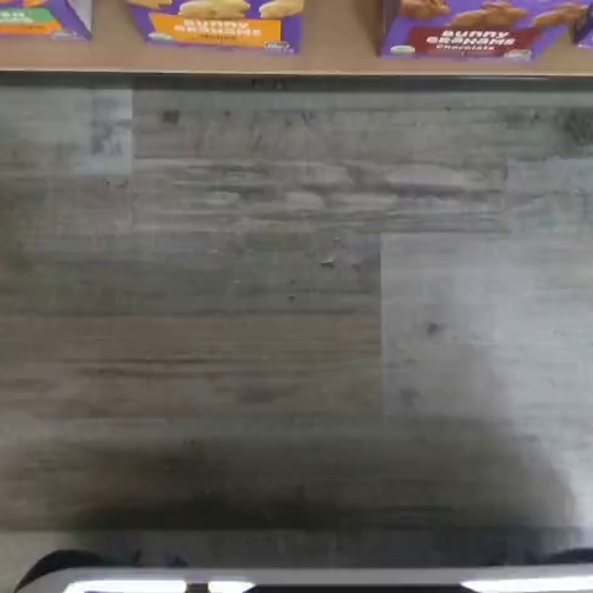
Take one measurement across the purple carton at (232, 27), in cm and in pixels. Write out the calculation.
Physical span: about 13.7 cm
Opposite edges: (137, 27), (300, 27)
Span in the image = 300 - 137 = 163 px
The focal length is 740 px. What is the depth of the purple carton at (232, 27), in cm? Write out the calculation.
Distance = focal length * physical span / span in the image = 740 * 13.7 / 163 = 62.2 cm
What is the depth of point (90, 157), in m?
0.744
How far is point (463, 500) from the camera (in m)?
0.748
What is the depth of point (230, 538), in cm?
74.7
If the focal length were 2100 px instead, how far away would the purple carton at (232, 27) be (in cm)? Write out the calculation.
Distance = focal length * physical span / span in the image = 2100 * 13.7 / 163 = 176.5 cm
